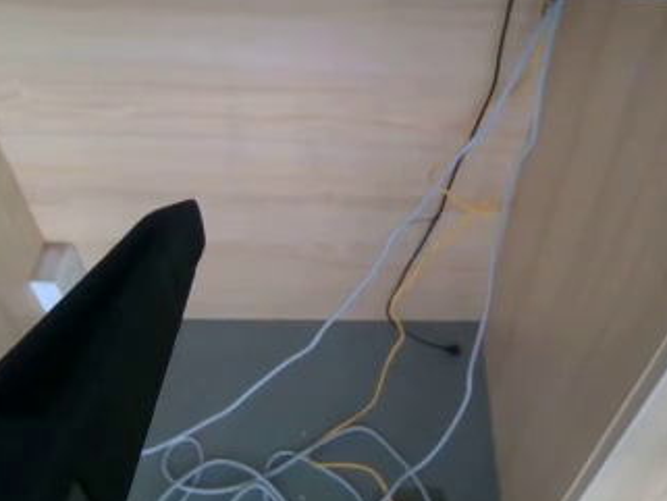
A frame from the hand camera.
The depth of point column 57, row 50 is 37.5 inches.
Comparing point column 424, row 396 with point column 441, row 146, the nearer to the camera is point column 441, row 146.
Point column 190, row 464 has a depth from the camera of 47.4 inches.
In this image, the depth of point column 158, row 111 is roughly 39.9 inches.
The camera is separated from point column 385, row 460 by 46.5 inches.
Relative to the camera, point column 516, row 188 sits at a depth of 41.0 inches.
